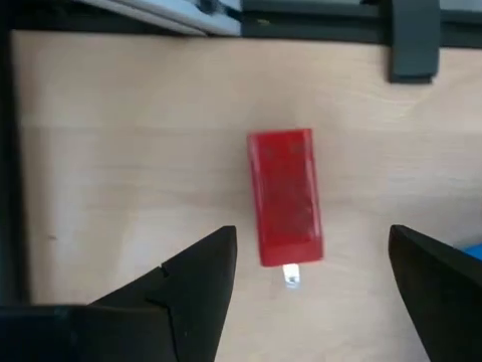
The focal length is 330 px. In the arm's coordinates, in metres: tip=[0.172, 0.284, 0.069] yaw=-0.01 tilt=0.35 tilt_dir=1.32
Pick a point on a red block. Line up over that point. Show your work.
Red block: pixel (284, 196)
Spot straight below the gripper: (302, 229)
Gap right in the image: about -0.007 m
Gap up in the image: about 0.013 m
Image right, in the arm's axes = (cos(yaw), sin(yaw)) = (cos(-0.01), sin(-0.01)) = (1.000, -0.010)
Image up, in the arm's axes = (-sin(yaw), cos(yaw)) = (0.010, 1.000)
Move = gap right * image right + gap up * image up = -0.007 * (1.000, -0.010) + 0.013 * (0.010, 1.000) = (-0.007, 0.013) m
Target = tip + move = (0.172, 0.284) + (-0.007, 0.013) = (0.165, 0.297) m
Distance to move = sqrt((-0.007)^2 + 0.013^2) = 0.015 m
Lined up already (within 0.02 m)? 0.015 < 0.02, so yes
